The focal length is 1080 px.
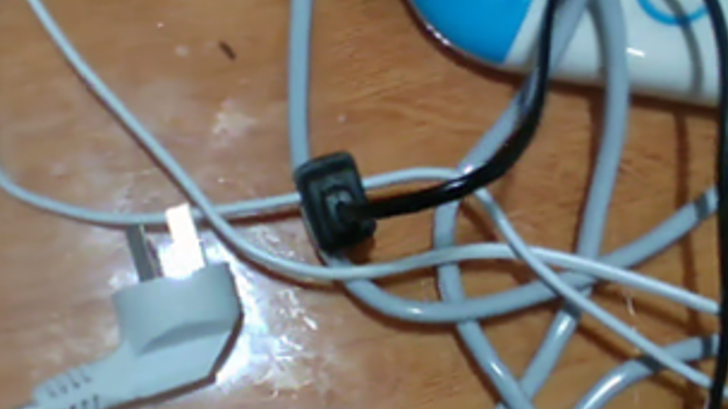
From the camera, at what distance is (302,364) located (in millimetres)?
337

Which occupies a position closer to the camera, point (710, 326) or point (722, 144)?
point (722, 144)

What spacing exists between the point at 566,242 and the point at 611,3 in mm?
76

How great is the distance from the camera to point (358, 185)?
0.303 meters

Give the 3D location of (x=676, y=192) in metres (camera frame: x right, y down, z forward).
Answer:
(0.101, -0.004, 0.360)

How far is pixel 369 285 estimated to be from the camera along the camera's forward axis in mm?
324

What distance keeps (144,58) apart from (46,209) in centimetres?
5.8

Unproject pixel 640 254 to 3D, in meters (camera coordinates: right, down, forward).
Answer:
(0.083, 0.015, 0.334)

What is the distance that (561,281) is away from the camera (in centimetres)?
32.1

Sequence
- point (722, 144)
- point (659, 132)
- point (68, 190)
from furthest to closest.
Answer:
point (659, 132) → point (68, 190) → point (722, 144)

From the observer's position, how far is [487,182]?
0.269 meters

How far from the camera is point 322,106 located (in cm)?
35.4

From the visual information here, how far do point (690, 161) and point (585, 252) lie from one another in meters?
0.056

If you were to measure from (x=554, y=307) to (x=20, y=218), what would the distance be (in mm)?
172

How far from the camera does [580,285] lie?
329mm

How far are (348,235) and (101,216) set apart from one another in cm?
8.1

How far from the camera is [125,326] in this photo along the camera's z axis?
0.309 metres

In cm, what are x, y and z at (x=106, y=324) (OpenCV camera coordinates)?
(-8.1, 3.8, 33.4)

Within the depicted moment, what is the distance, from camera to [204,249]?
34.0cm

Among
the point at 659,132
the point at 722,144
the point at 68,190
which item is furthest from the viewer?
the point at 659,132

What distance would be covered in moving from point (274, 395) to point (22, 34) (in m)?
0.142

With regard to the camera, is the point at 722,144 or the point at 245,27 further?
the point at 245,27
